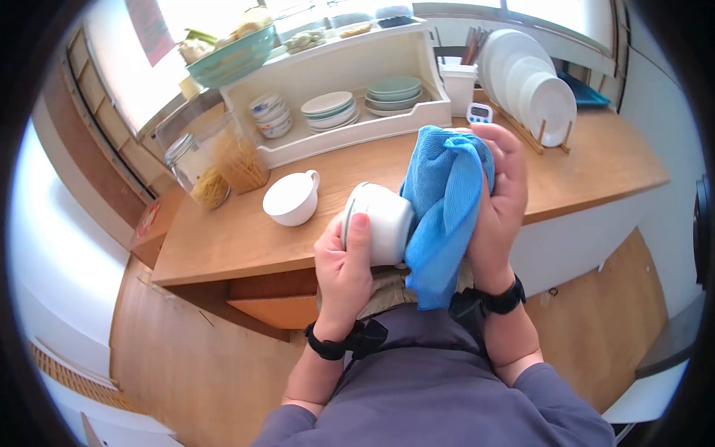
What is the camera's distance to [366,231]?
8.69 inches

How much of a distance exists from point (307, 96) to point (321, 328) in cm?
68.1

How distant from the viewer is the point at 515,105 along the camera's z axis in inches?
15.69

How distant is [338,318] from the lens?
23.6cm

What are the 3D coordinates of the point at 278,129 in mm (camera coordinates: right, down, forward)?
(-245, -292, 642)

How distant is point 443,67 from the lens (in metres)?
0.454

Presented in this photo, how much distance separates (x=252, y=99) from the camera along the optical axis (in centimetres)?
63.0

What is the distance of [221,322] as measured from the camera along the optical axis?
1.302m

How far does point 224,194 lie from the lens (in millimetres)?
558

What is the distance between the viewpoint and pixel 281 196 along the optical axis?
1.317 ft

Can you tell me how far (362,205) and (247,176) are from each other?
15.95 inches

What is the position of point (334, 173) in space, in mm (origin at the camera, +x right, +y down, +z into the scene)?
(-52, -111, 500)

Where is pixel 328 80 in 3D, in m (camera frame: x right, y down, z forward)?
(-0.091, -0.449, 0.619)

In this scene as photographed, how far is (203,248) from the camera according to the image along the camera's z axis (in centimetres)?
46.2
